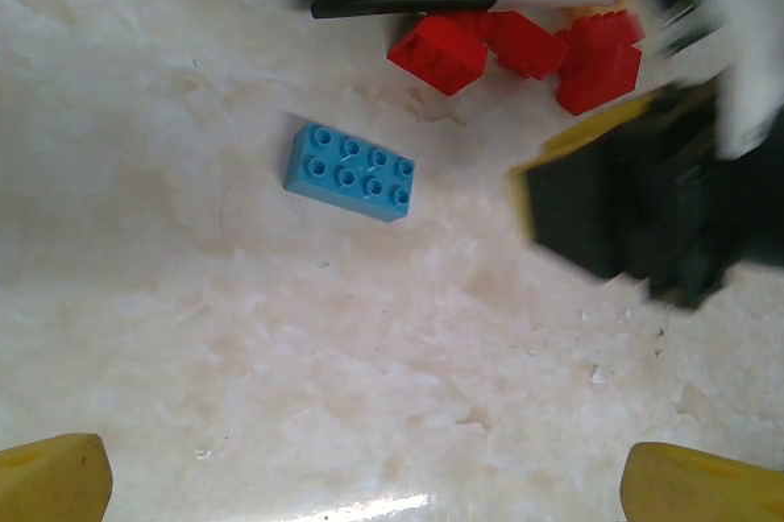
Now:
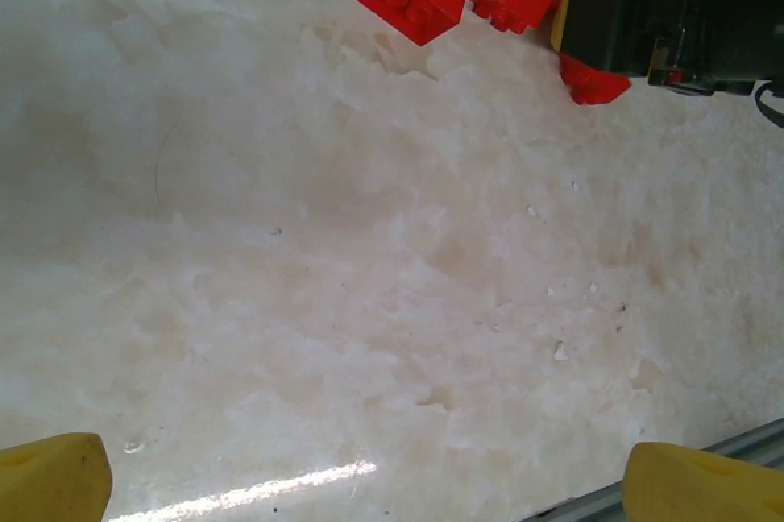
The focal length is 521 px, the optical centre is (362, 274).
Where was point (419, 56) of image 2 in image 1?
[448, 104]
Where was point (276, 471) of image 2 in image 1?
[326, 481]
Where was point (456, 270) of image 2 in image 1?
[490, 297]
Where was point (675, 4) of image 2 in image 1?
moved
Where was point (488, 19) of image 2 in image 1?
[511, 68]
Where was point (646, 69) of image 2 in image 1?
moved
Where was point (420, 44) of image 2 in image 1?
[449, 94]
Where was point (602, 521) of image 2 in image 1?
out of view
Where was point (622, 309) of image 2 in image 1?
[660, 333]
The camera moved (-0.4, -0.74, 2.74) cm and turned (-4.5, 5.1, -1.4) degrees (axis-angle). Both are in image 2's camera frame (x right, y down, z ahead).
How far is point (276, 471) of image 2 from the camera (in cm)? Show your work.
Same point in image 1: (326, 481)
Lens distortion: small
Without the rotation = (326, 481) rotated by (4.5, -5.1, 1.4) degrees = (276, 435)
Parallax in y = 435 - 471 = -36 px
Pixels from centre = 435 - 274 = 161 px
Depth = (focal length * move down - pixels from centre * move ahead) / parallax = (521 * (-0.74) - 161 * 2.74) / (-36) = (-385.54 - 441.14) / (-36) = -826.68 / (-36) = 23.0 cm
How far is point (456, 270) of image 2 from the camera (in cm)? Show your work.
Same point in image 1: (490, 297)
Lens distortion: small
Without the rotation = (490, 297) rotated by (4.5, -5.1, 1.4) degrees = (442, 258)
Parallax in x = 442 - 456 = -14 px
Pixels from centre = 442 - 362 = 80 px
Depth = (focal length * move right - pixels from centre * move ahead) / parallax = (521 * (-0.4) - 80 * 2.74) / (-14) = (-208.4 - 219.2) / (-14) = -427.6 / (-14) = 30.5 cm
